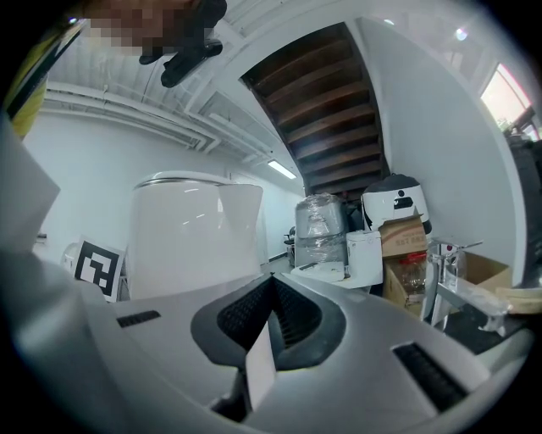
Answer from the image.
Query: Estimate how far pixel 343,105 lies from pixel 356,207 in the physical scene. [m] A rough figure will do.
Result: 1.4 m
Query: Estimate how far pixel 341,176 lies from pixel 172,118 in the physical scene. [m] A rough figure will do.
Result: 2.6 m
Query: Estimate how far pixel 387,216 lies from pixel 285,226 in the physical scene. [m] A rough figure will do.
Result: 3.4 m
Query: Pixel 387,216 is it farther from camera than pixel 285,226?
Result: no
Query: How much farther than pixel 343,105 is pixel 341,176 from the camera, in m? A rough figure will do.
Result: 0.7 m
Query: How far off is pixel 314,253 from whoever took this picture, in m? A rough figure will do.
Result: 1.3 m
